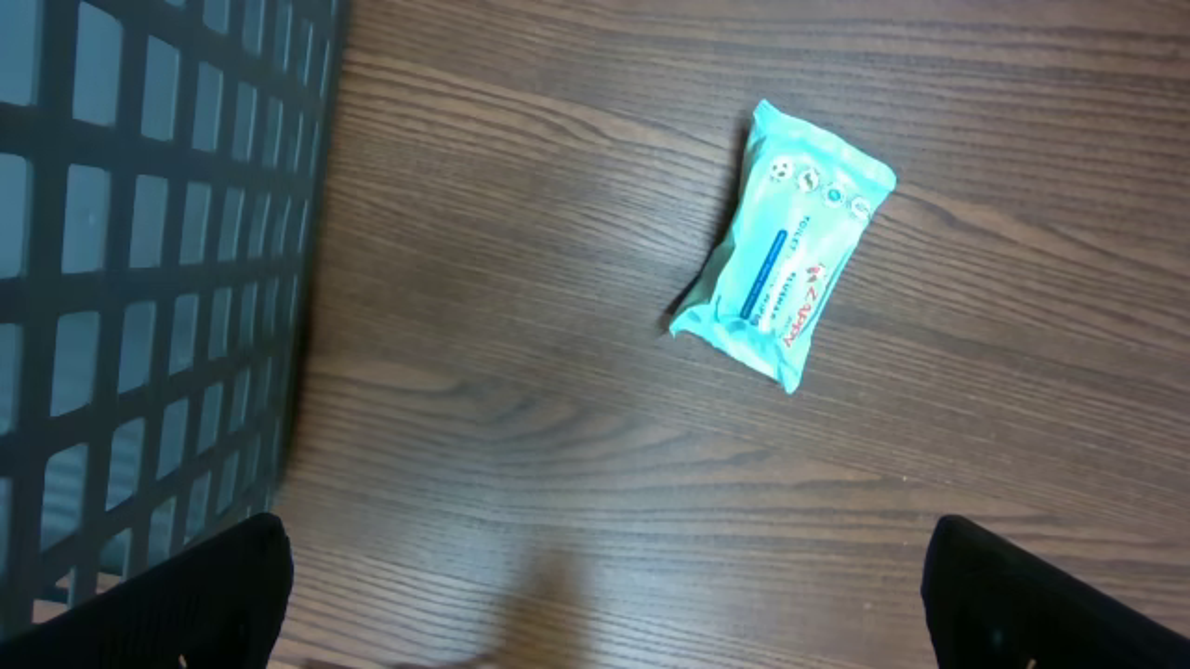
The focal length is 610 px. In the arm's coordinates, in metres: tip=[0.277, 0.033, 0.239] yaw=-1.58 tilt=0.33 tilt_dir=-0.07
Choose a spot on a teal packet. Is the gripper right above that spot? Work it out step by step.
Teal packet: pixel (815, 186)
Spot straight below the gripper: (587, 340)
Error right in the image ≈ 0.114 m
Error up in the image ≈ 0.083 m
Image right, in the arm's axes = (cos(yaw), sin(yaw)) = (cos(-1.58), sin(-1.58)) = (-0.009, -1.000)
Image up, in the arm's axes = (-sin(yaw), cos(yaw)) = (1.000, -0.009)
Move = error right * image right + error up * image up = 0.114 * (-0.009, -1.000) + 0.083 * (1.000, -0.009) = (0.082, -0.115) m
New position = tip + move = (0.277, 0.033) + (0.082, -0.115) = (0.359, -0.082) m
Distance to move = sqrt(0.082^2 + (-0.115)^2) = 0.141 m
Lined up (within 0.02 m)? 0.141 >= 0.02, so no
